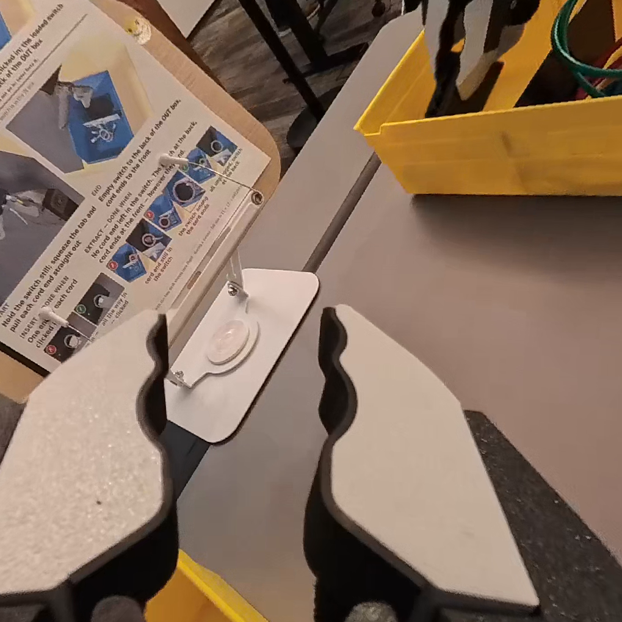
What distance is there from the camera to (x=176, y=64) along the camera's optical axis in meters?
0.458

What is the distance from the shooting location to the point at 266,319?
1.887 ft

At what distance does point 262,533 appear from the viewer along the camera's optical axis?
408 mm

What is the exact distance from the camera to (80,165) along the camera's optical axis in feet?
1.333

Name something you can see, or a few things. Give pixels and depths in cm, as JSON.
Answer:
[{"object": "bin", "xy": [553, 153], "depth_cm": 42.1}, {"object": "grey table", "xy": [553, 362], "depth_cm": 37.9}]

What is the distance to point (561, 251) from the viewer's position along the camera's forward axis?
43.5 centimetres

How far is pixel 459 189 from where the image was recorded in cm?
52.2

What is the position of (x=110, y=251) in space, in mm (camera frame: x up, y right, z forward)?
(51, -177, 411)

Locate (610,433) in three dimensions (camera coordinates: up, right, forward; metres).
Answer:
(-0.080, 0.184, 0.332)

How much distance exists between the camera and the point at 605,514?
0.305 metres

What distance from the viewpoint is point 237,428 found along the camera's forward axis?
19.62 inches
